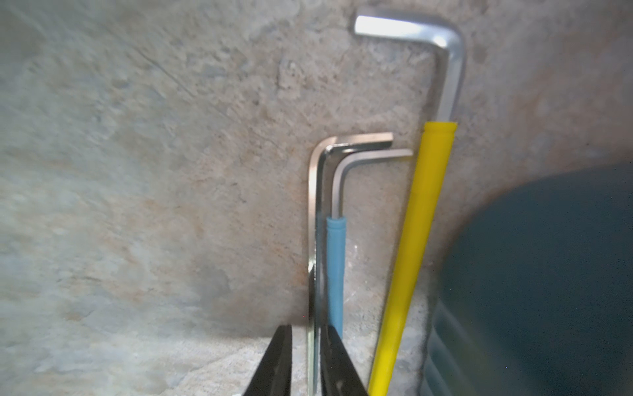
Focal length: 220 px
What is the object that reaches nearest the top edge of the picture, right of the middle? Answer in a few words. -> A yellow-sleeved hex key
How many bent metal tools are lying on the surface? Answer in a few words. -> Three tools
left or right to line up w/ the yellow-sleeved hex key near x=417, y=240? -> Right, no doubt.
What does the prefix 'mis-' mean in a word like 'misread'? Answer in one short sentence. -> It means wrongly or badly.
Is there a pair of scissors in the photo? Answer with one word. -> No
